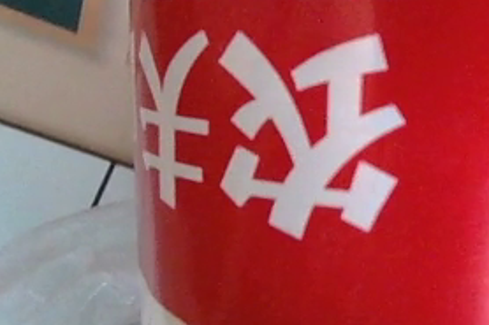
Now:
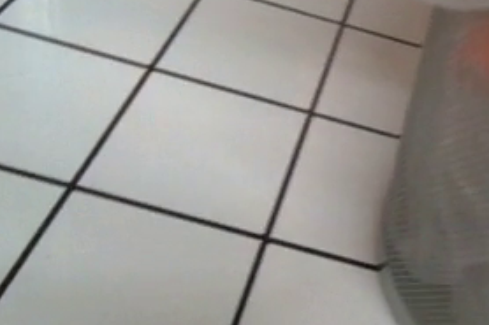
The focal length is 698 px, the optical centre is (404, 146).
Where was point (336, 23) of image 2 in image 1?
hidden
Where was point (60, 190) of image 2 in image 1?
out of view
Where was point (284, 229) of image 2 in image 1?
out of view
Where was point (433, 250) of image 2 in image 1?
out of view
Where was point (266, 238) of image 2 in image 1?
out of view
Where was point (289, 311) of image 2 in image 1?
out of view
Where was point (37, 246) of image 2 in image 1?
out of view
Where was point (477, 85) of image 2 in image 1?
out of view
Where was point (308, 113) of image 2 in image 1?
out of view
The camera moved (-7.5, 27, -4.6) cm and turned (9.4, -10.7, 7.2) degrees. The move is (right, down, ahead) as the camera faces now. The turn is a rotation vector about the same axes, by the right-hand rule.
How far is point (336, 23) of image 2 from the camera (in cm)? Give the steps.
Match in image 1: hidden, so can't triangulate
Estimated depth ≈ 49.7 cm
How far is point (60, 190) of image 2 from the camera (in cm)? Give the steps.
Match in image 1: out of view, so can't triangulate
Estimated depth ≈ 34.1 cm
